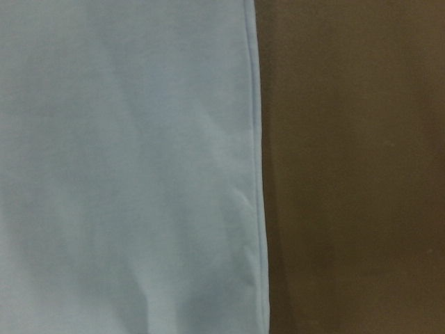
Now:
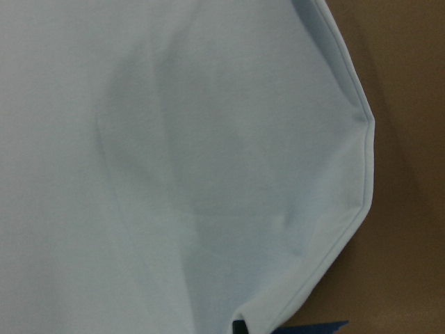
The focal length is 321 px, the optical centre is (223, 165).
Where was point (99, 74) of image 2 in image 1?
out of view
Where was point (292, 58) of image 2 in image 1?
out of view
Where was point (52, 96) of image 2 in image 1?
out of view
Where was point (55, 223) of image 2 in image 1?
out of view
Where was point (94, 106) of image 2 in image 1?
out of view
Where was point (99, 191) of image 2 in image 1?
out of view
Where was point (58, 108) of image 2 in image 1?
out of view
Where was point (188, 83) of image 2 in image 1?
out of view
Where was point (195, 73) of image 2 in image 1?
out of view
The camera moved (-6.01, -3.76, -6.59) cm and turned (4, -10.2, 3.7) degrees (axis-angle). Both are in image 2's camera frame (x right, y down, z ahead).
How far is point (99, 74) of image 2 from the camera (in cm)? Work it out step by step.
Match in image 1: out of view, so can't triangulate
Depth by eye: about 24.9 cm
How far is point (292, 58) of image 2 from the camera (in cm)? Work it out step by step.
Match in image 1: out of view, so can't triangulate
Depth by eye: about 22.3 cm
